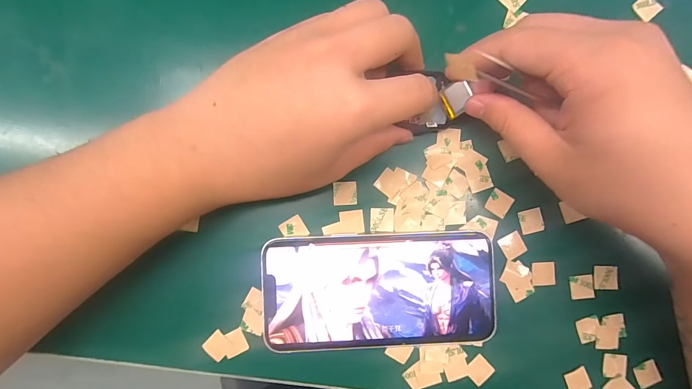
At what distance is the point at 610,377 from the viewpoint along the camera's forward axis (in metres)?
0.227

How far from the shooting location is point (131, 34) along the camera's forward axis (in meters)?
0.221

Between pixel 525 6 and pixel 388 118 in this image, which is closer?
pixel 388 118

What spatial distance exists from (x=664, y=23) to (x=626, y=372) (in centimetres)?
23.5

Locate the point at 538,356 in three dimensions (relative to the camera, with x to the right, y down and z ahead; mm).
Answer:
(126, 106, 227)

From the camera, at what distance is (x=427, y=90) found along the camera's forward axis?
0.565 feet

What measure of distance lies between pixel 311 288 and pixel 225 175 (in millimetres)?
91

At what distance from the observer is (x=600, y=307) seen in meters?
0.228

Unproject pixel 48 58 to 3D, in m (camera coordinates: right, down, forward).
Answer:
(-0.190, -0.087, 0.221)

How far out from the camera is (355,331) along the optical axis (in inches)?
8.47

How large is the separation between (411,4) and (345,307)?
0.200 metres

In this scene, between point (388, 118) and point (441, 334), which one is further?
point (441, 334)

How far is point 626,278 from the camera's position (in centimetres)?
22.8

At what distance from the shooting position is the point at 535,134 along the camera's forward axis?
0.173 m

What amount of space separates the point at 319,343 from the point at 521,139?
0.543 ft

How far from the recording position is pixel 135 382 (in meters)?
1.007

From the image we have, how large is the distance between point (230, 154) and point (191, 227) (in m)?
0.082

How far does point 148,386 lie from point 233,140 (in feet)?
3.869

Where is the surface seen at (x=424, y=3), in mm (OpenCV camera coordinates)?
(51, -125, 227)

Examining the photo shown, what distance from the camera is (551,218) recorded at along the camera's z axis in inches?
8.95
